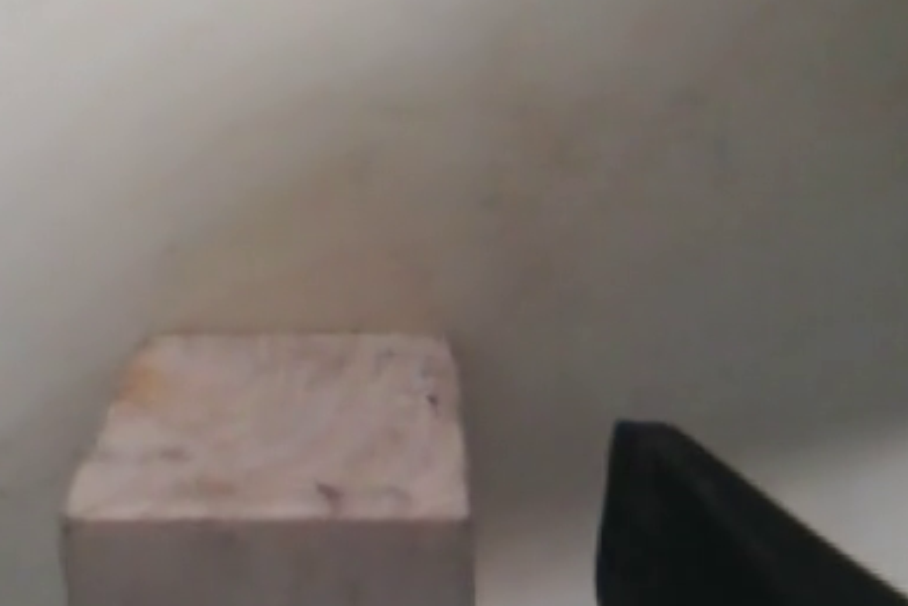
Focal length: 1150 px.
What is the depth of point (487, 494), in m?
0.148
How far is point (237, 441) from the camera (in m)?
0.119
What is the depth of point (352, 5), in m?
0.131
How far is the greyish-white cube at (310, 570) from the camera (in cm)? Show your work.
Actual span ≈ 3.8 cm
Edge pixels: (66, 570), (471, 570)
Apparent span = 471 − 66 = 405 px
Distance from the camera = focal length × actual span ÷ apparent span = 1150 × 3.8 ÷ 405 = 10.8 cm
